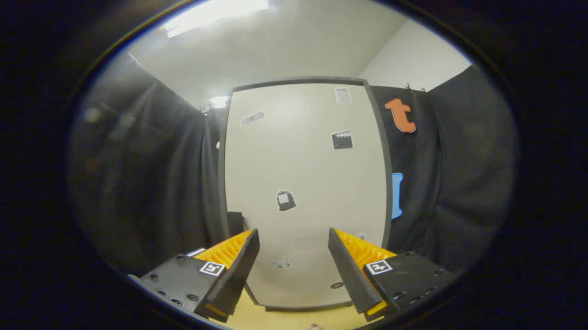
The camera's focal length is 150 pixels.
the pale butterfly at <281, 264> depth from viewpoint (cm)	27
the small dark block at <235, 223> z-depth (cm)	25
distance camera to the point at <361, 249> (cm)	10
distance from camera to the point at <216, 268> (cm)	6
